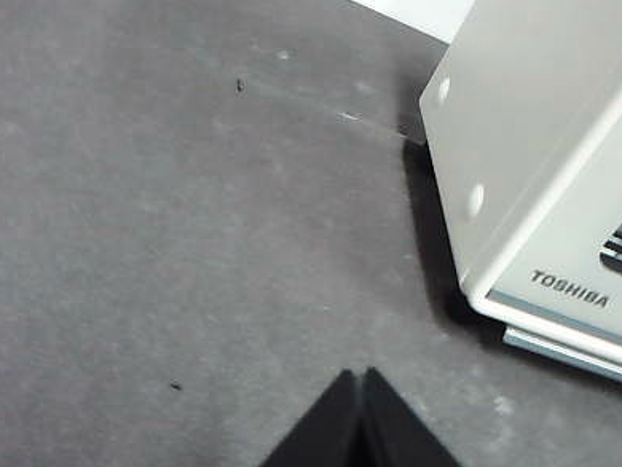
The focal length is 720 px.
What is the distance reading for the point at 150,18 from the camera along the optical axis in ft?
1.575

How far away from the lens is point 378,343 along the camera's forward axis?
12.76 inches

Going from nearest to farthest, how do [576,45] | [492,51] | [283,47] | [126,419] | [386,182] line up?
[126,419], [576,45], [492,51], [386,182], [283,47]

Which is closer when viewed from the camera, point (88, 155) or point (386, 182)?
point (88, 155)

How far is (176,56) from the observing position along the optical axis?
1.494 ft

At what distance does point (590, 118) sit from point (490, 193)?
70 millimetres

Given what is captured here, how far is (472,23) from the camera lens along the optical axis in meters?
0.433

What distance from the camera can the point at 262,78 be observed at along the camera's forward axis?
482 millimetres

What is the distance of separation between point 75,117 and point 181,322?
0.443 ft

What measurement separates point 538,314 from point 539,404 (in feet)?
0.143

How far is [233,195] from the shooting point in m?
0.366

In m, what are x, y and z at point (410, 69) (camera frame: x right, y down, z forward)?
(0.086, -0.141, 0.615)

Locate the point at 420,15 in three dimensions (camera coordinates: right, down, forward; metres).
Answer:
(0.107, -0.215, 0.700)

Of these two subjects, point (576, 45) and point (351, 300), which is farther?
point (351, 300)

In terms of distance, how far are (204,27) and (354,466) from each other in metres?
0.442

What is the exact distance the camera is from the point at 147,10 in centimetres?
48.8

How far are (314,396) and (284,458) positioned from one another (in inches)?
7.75

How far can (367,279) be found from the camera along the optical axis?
357mm

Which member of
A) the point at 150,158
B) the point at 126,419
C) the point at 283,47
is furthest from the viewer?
the point at 283,47

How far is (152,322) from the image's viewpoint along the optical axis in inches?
11.00

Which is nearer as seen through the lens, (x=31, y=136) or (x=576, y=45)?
(x=576, y=45)

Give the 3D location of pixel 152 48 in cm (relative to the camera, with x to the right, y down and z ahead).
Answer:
(-9.7, -11.4, 44.9)

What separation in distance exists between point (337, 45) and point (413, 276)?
0.278 meters
